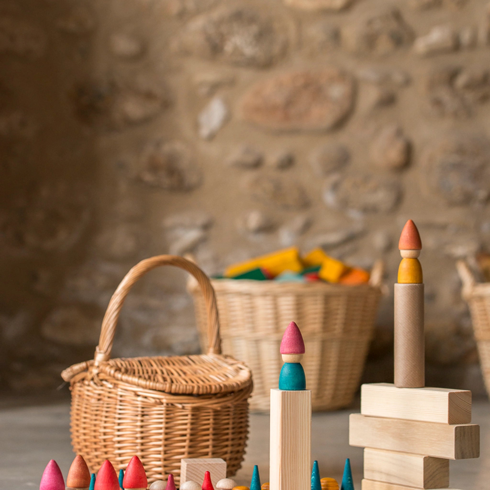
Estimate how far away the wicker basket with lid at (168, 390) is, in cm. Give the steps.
Opposite edges: (153, 256), (153, 481)
Actual size ~ 22.8 cm
Size in the image = 481 - 256 = 225 px
Focal length ~ 1510 px
Distance from the camera = focal length * actual size / size in the image = 1510 * 22.8 / 225 = 153.0 cm
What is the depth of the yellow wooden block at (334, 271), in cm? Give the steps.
Opposite edges: (321, 262), (343, 273)
Actual size ~ 3.4 cm
Size in the image = sqrt((343 - 321)**2 + (273 - 262)**2) = 25 px
Distance from the camera = focal length * actual size / size in the image = 1510 * 3.4 / 25 = 205.4 cm
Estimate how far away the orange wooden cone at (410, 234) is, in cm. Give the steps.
Opposite edges: (410, 219), (410, 249)
Actual size ~ 3.0 cm
Size in the image = 249 - 219 = 30 px
Distance from the camera = focal length * actual size / size in the image = 1510 * 3.0 / 30 = 151.0 cm
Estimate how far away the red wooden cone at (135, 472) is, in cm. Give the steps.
Opposite edges: (135, 455), (135, 489)
Actual size ~ 3.3 cm
Size in the image = 489 - 455 = 34 px
Distance from the camera = focal length * actual size / size in the image = 1510 * 3.3 / 34 = 146.6 cm
